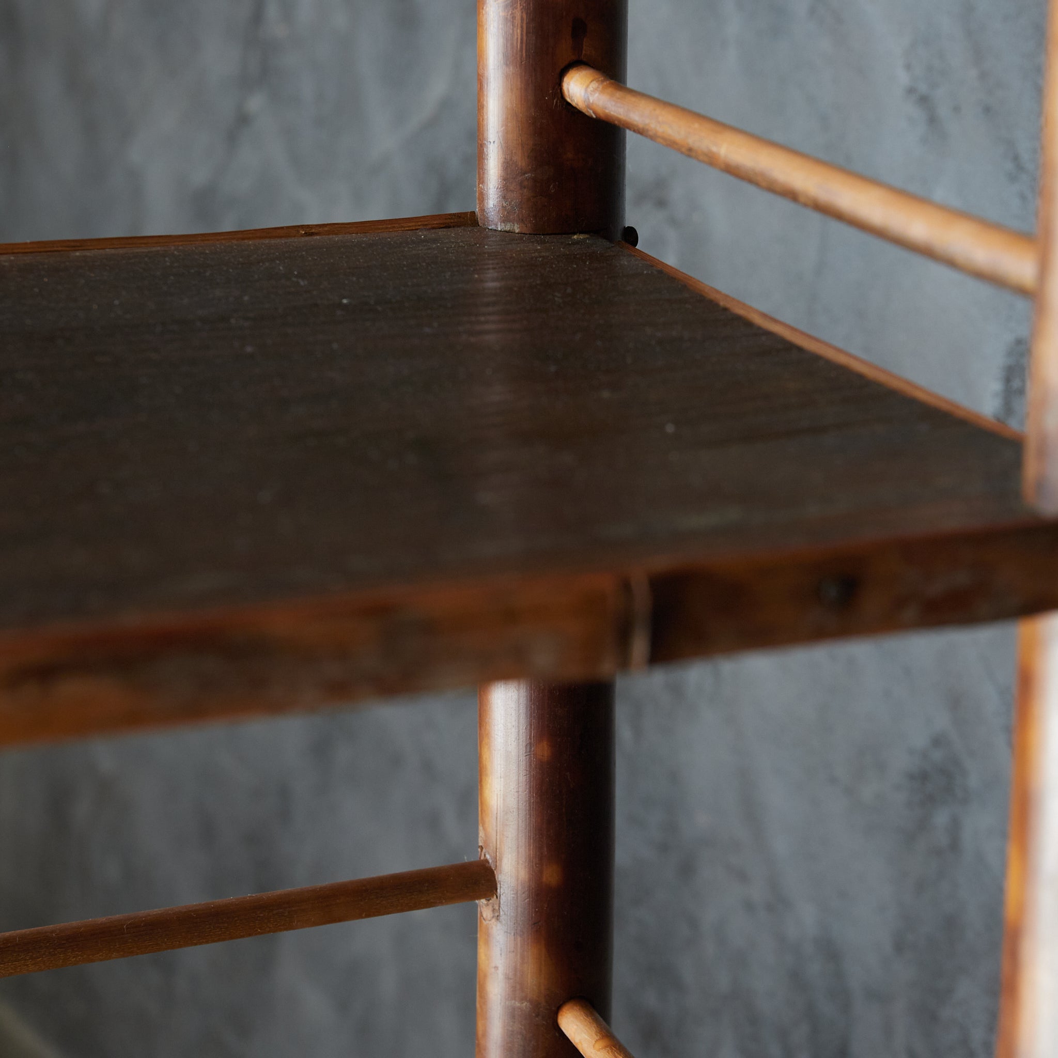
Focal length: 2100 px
Prompt: Compare the point at (x=113, y=540) with the thin bamboo dowel at (x=816, y=184): which one is closer to the camera?
Response: The point at (x=113, y=540)

Prompt: Tell me the distance from the camera to the point at (x=690, y=333).
Response: About 20.7 inches

Prompt: How far into the scene is the point at (x=744, y=565), counting from the camera?
Response: About 15.1 inches

Prompt: Find out if the point at (x=677, y=500) is farther than 30 inches from the camera
Yes or no?
Response: No

